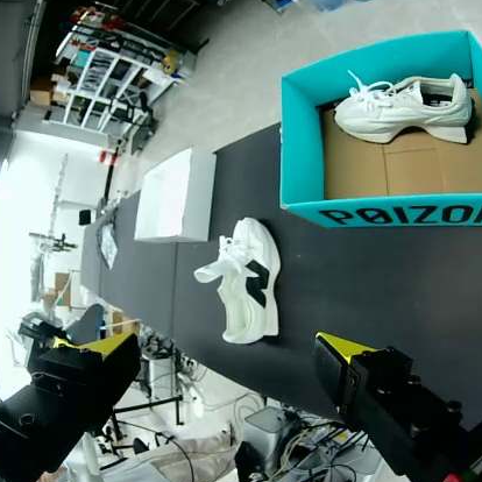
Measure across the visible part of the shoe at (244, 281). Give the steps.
Physical span ~ 25.1 cm
Endpoints: (224, 237), (270, 336)
Span in pixels = sqrt((270 - 224)**2 + (336 - 237)**2) = 109 px
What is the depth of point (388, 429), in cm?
4.4
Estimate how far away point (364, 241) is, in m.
0.411
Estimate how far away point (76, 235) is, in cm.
382.2
